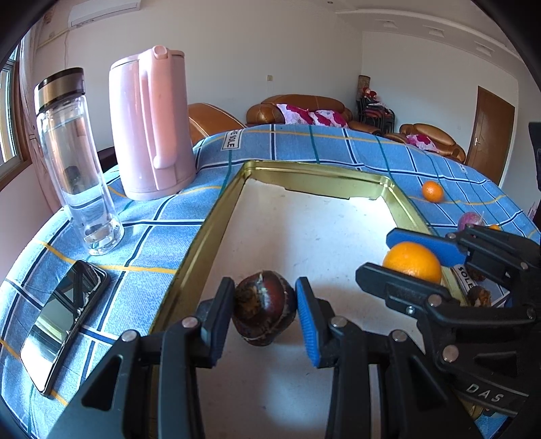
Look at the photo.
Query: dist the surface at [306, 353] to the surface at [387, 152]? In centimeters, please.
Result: approx. 41.9 cm
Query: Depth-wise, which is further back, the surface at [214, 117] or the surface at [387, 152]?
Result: the surface at [214, 117]
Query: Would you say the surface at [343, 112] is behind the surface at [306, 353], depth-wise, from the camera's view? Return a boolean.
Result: true
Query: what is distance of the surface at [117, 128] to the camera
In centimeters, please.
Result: approx. 21.8 cm
